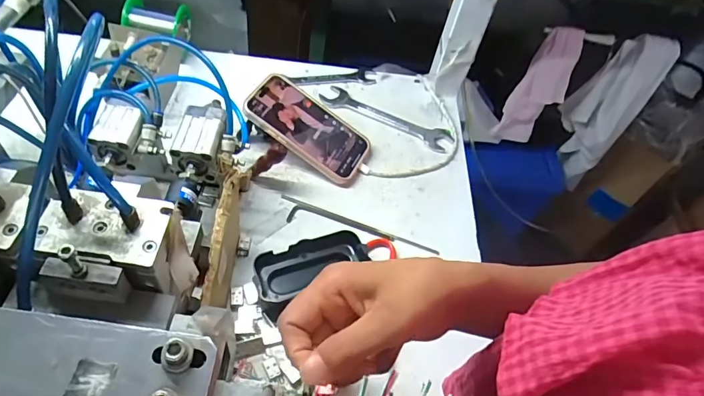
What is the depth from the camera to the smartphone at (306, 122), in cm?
52.3
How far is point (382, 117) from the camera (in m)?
0.575
